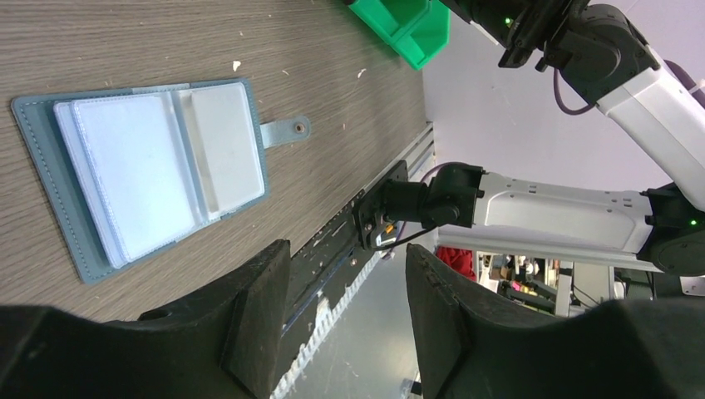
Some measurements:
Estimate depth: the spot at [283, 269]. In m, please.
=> 0.13 m
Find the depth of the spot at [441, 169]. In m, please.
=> 0.52 m
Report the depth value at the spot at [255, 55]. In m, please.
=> 0.31 m
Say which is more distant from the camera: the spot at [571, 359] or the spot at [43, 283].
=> the spot at [43, 283]
